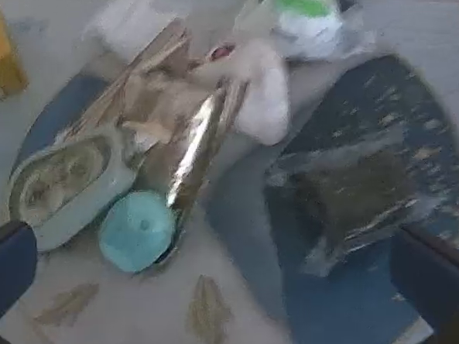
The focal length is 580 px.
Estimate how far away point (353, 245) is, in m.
0.24
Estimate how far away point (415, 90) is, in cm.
31.5
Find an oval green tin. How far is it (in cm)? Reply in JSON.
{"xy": [73, 177], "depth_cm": 26.7}
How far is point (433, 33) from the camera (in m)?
0.34
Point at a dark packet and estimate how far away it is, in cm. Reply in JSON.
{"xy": [346, 194], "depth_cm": 25.2}
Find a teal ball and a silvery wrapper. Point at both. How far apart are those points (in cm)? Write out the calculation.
Teal ball: pixel (136, 230), depth ≈ 25.0 cm
Silvery wrapper: pixel (197, 148), depth ≈ 26.4 cm
Offset across the image ≈ 4.5 cm
Depth offset = 26.4 − 25.0 = 1.4 cm
Straight-line distance = √(offset across the image² + depth offset²) = √(4.5² + 1.4²) = 4.7 cm
